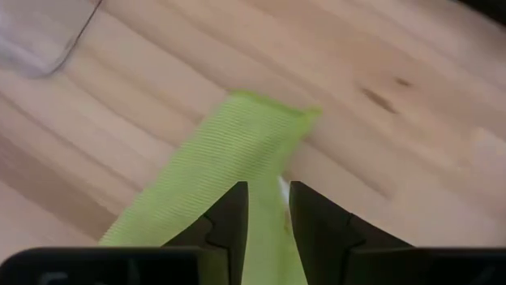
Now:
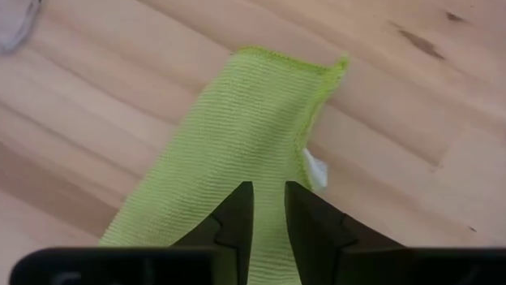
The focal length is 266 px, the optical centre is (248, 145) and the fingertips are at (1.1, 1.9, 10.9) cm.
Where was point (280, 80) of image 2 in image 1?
[265, 119]
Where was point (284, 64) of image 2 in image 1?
[269, 106]
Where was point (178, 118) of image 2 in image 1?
[178, 142]
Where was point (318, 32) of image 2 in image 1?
[298, 84]
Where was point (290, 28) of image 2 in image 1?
[276, 78]
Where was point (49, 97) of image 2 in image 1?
[71, 115]
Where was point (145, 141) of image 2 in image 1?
[148, 159]
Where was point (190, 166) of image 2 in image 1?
[186, 182]
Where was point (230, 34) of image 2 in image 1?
[227, 78]
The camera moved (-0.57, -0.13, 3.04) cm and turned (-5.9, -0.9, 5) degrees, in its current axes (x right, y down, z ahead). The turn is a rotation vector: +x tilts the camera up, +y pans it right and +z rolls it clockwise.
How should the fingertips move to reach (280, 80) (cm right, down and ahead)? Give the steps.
In image 1: (265, 119)
Lens distortion: small
Corrected for the turn = (265, 119) rotated by (5.9, 0.9, -5) degrees = (266, 89)
Disparity in x = 266 - 280 = -14 px
Pixels from centre = 266 - 248 = 18 px
Depth = (focal length * move right - pixels from centre * move ahead) / disparity = (266 * (-0.57) - 18 * 3.04) / (-14) = (-151.62 - 54.72) / (-14) = -206.34 / (-14) = 14.7 cm
Right of the camera = (x - centre x) * depth / focal length = (280 - 248) * 14.7 / 266 = 1.8 cm
Down from the camera = (y - centre y) * depth / focal length = (80 - 145) * 14.7 / 266 = -3.6 cm
Offset = (right, down, depth) - fingertips = (1.8, -3.6, 14.7) - (1.1, 1.9, 10.9) = (0.7, -5.5, 3.8) cm
If I closed now, would that point be between the fingertips? no
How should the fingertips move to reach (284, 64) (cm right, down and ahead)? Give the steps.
In image 1: (269, 106)
Lens distortion: small
Corrected for the turn = (269, 106) rotated by (5.9, 0.9, -5) degrees = (269, 76)
Disparity in x = 269 - 284 = -15 px
Pixels from centre = 269 - 248 = 21 px
Depth = (focal length * move right - pixels from centre * move ahead) / disparity = (266 * (-0.57) - 21 * 3.04) / (-15) = (-151.62 - 63.84) / (-15) = -215.46 / (-15) = 14.4 cm
Right of the camera = (x - centre x) * depth / focal length = (284 - 248) * 14.4 / 266 = 1.9 cm
Down from the camera = (y - centre y) * depth / focal length = (64 - 145) * 14.4 / 266 = -4.4 cm
Offset = (right, down, depth) - fingertips = (1.9, -4.4, 14.4) - (1.1, 1.9, 10.9) = (0.8, -6.3, 3.5) cm
If I closed now, would that point be between the fingertips? no
